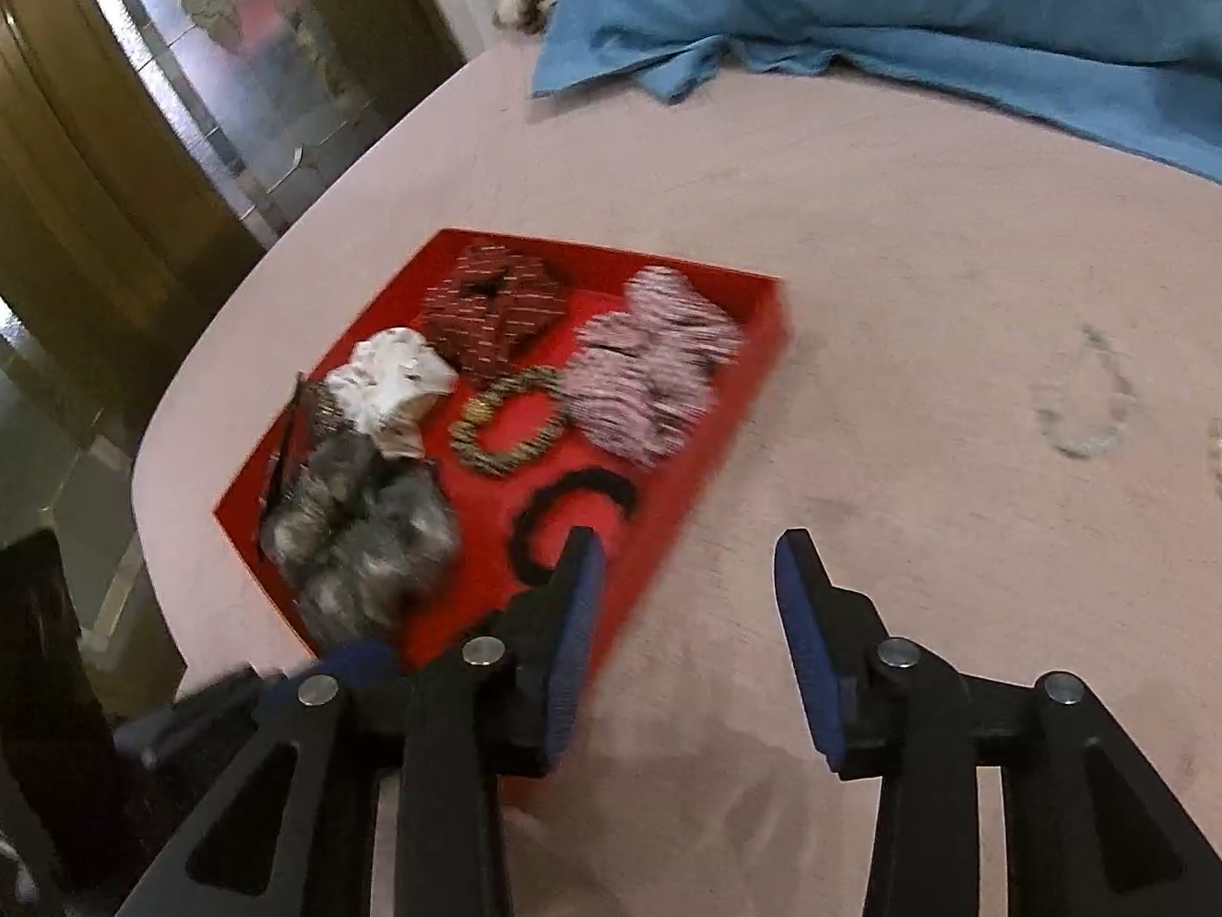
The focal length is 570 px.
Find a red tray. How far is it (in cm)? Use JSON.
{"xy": [595, 272], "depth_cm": 29.2}
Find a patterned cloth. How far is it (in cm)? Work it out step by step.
Position in the image: (498, 297)
Opposite edges: (445, 358), (535, 258)
Span in the image = √((535 - 445)² + (358 - 258)²) = 135 px
Actual span ≈ 7.1 cm
Distance = focal length · actual span / span in the image = 570 · 7.1 / 135 = 30.0 cm
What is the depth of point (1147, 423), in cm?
18.6
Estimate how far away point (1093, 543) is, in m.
0.168
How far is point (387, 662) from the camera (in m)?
0.157
